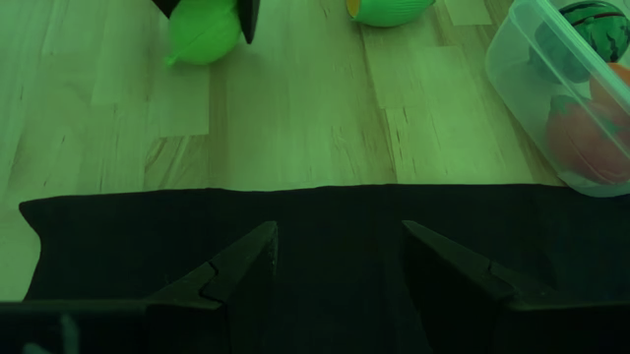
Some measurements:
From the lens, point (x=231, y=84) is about 0.266 m away.
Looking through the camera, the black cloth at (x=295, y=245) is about 0.206 m away.
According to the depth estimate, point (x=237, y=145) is 0.244 m from the camera.
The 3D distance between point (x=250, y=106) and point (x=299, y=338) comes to 0.173 m.
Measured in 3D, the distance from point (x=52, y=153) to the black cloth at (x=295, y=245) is 0.190 m.
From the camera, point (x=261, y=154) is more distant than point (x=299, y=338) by 0.060 m.
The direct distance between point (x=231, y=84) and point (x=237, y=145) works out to 0.058 m.
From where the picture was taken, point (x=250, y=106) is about 0.259 m away.
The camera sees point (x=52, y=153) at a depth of 0.231 m.
